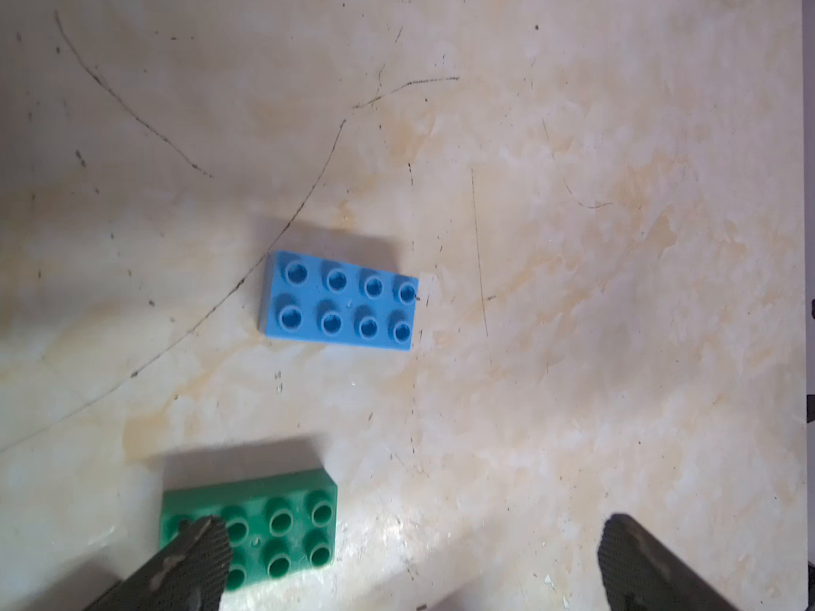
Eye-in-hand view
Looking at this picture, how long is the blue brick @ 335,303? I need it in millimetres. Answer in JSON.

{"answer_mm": 64}

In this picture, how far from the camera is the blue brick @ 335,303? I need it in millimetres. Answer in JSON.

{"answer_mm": 163}

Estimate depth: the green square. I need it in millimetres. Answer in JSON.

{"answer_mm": 150}

